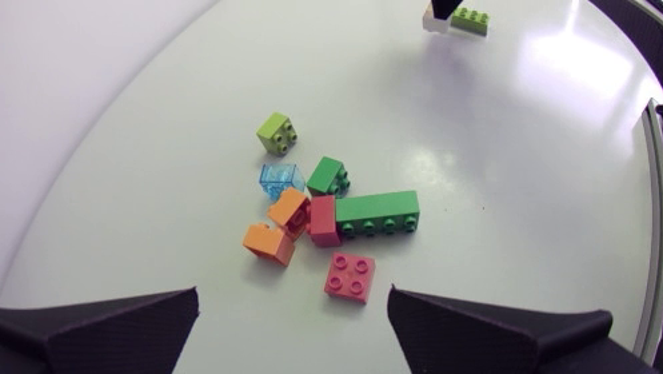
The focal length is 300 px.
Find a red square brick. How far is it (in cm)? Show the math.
Pixel: (352, 278)
Edge pixels: (344, 298), (354, 255)
Span in the image = sqrt((354 - 344)**2 + (298 - 255)**2) = 44 px
Physical span ~ 3.2 cm
Distance from the camera = focal length * physical span / span in the image = 300 * 3.2 / 44 = 21.8 cm
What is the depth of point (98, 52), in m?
0.46
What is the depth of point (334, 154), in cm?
28.8
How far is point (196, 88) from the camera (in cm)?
42.0
